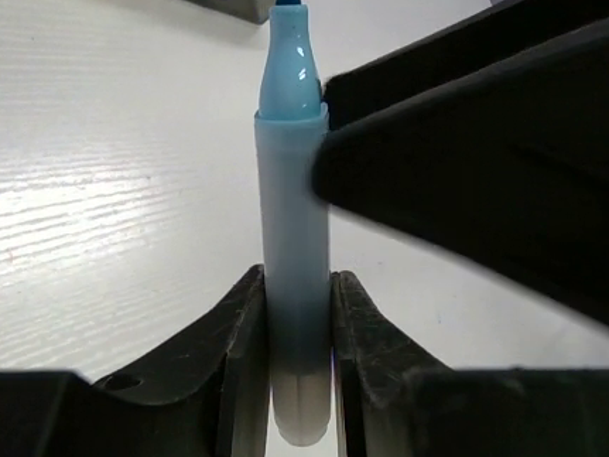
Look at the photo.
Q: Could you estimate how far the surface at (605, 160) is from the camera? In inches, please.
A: around 3.5 in
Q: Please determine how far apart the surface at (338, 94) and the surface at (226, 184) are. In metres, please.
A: around 0.187 m
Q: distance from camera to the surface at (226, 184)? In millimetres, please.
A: around 311 mm
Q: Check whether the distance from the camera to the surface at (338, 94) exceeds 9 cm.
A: yes
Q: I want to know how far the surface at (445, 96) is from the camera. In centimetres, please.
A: around 9.1 cm
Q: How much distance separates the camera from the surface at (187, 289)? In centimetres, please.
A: around 27.3 cm
